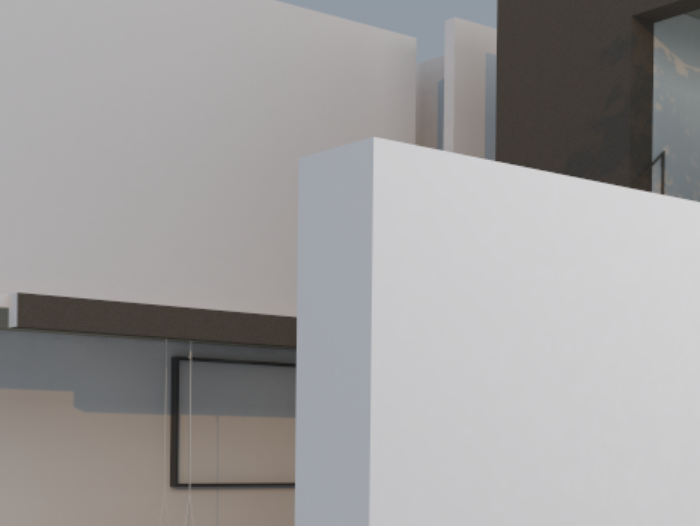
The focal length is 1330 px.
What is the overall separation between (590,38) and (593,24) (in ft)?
0.40

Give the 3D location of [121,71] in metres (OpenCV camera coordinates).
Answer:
(-2.19, -1.80, 13.19)

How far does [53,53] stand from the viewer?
12.8 m

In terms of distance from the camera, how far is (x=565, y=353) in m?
5.63

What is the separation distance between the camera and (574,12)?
12968 mm

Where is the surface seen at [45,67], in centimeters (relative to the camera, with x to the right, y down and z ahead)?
(-280, -177, 1271)

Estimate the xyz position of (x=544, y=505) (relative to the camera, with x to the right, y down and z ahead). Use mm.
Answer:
(814, 1007, 5474)

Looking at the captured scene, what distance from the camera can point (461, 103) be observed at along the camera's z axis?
1476 centimetres

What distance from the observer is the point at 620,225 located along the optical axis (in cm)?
592

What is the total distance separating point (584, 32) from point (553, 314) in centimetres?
770

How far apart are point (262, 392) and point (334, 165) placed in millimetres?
8667

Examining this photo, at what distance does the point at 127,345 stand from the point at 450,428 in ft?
26.5

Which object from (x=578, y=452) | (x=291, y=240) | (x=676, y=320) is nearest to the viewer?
(x=578, y=452)

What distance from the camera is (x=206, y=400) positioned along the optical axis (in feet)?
43.7

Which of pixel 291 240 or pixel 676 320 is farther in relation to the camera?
pixel 291 240

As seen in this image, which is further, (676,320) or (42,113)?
(42,113)

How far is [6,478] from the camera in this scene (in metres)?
12.0

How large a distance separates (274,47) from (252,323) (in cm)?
398

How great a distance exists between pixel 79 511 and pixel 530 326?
787cm

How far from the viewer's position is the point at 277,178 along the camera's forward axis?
14.2 m

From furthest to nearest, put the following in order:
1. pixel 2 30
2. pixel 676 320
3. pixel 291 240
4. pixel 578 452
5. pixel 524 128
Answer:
1. pixel 291 240
2. pixel 524 128
3. pixel 2 30
4. pixel 676 320
5. pixel 578 452

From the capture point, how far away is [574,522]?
5.57 m
